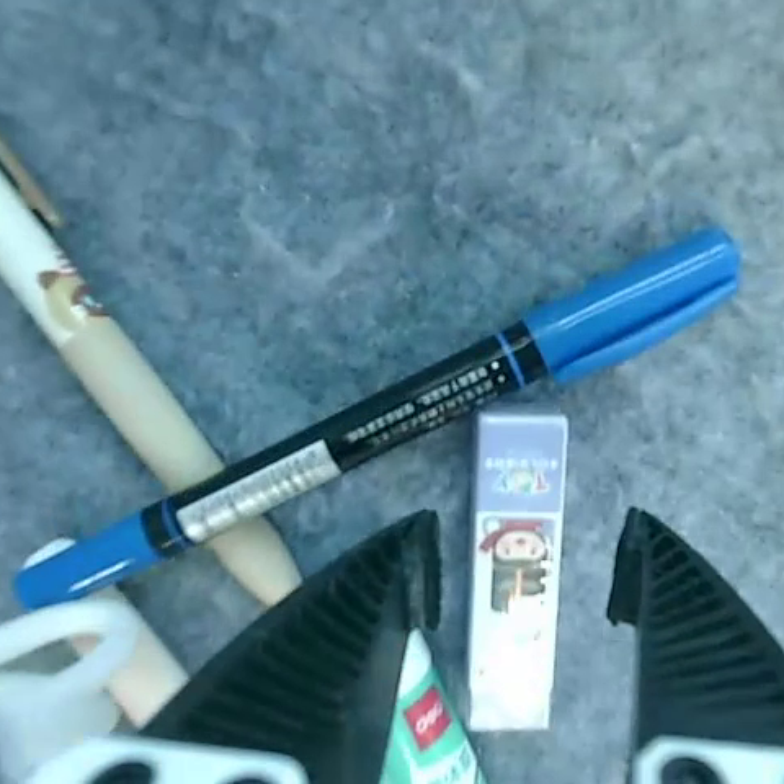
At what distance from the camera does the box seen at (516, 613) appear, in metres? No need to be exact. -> 0.14 metres
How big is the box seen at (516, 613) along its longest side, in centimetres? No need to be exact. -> 6 centimetres
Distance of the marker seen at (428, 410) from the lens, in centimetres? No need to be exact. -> 13 centimetres
